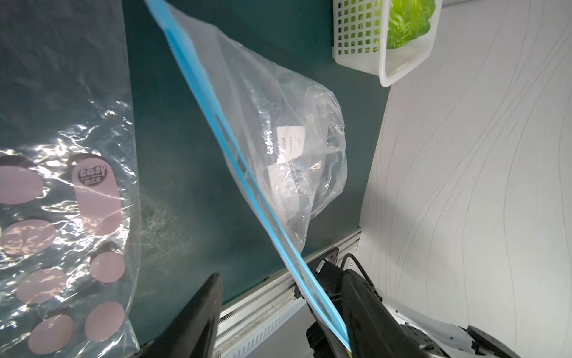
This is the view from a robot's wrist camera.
[INFO] claw alignment to the white basket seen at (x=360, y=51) (cm; count right and up as positive): 12.3, 10.6
[INFO] the white basket distance to camera (cm): 31.6
